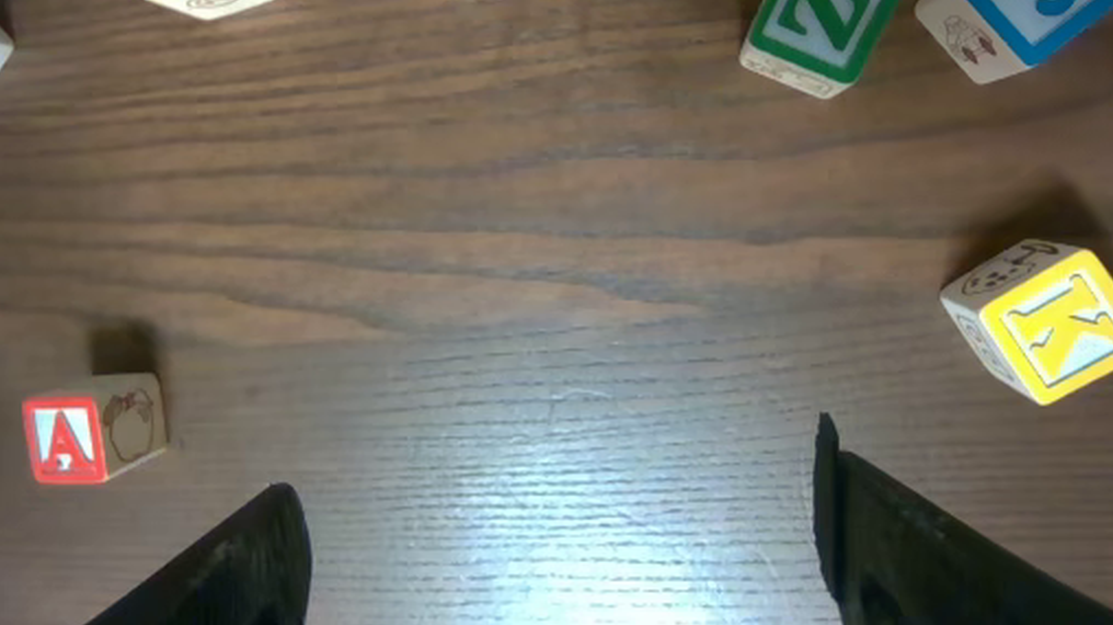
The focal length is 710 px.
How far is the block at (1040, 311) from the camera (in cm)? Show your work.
Actual size ≈ 4.0 cm
Edges: (1002, 253), (1088, 382)
Apparent size = sqrt((1088 - 1002)^2 + (382 - 253)^2) = 155 px
Distance = focal length * actual size / apparent size = 710 * 4.0 / 155 = 18.3 cm
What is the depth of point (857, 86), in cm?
20.7
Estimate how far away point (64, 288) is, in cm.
26.8
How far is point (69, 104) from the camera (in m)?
0.258
